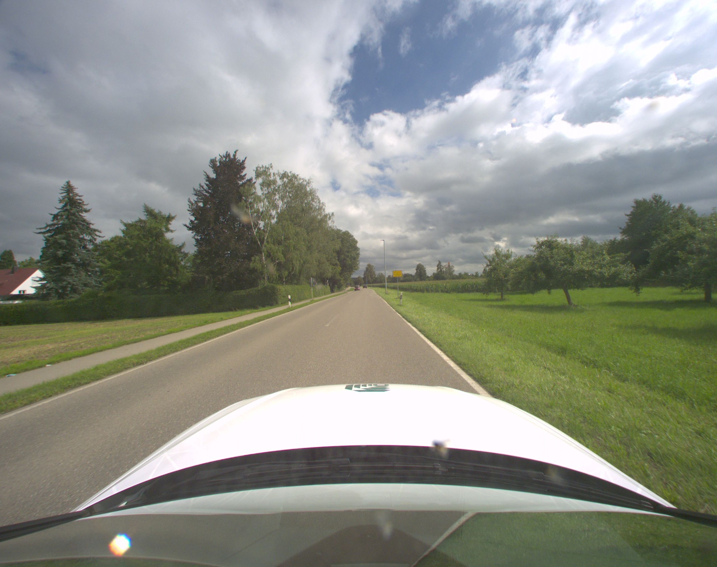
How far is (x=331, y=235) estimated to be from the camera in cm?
6516

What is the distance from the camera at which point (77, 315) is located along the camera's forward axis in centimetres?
3458

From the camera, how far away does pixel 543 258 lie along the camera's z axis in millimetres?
19995

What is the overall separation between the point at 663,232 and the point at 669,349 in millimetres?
54844

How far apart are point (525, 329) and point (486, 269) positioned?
781 inches

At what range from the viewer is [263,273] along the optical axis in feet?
132

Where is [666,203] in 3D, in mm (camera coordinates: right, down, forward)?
(48140, -12360, 42619)

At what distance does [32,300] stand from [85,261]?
952 cm

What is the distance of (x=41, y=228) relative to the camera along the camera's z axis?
1674 inches

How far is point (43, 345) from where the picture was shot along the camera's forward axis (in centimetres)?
1430

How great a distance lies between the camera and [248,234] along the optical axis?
36.6 m

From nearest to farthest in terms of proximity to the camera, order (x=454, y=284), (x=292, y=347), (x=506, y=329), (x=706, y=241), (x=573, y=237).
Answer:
(x=292, y=347) → (x=506, y=329) → (x=706, y=241) → (x=573, y=237) → (x=454, y=284)

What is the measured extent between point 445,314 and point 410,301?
974 cm

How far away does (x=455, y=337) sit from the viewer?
24.6ft

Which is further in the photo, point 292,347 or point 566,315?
point 566,315

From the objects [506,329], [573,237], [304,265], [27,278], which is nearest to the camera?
[506,329]

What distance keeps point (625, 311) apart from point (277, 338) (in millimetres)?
19288

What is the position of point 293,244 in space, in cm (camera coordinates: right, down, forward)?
(-936, -492, 3571)

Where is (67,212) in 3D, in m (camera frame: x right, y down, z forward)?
(-50.26, -11.61, 45.60)

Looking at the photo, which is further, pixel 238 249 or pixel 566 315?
pixel 238 249

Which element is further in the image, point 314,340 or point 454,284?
point 454,284

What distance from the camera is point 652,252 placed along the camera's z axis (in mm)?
19980

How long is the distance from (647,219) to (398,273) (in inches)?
1892
